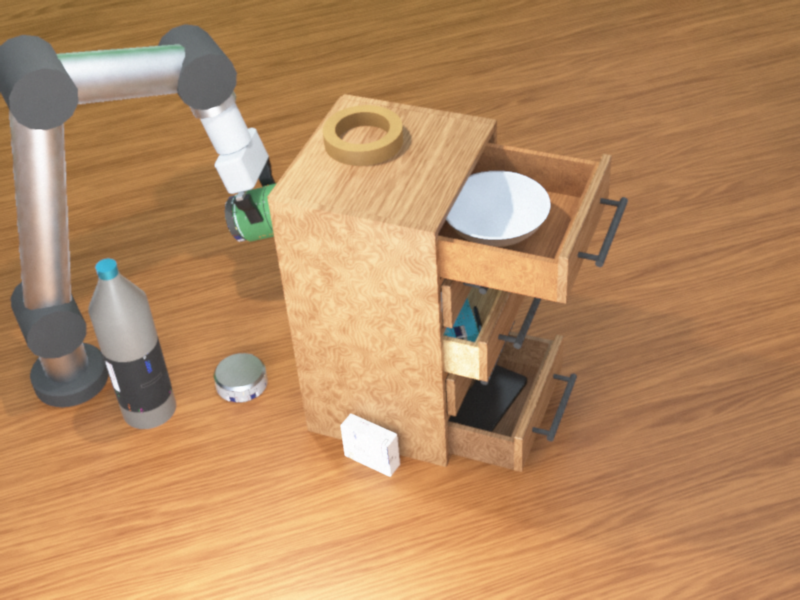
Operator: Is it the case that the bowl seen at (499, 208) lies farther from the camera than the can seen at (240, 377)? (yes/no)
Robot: No.
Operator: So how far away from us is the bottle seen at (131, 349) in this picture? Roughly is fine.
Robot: 179 centimetres.
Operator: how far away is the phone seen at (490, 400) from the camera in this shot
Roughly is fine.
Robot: 188 centimetres.
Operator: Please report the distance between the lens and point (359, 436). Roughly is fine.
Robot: 179 centimetres.
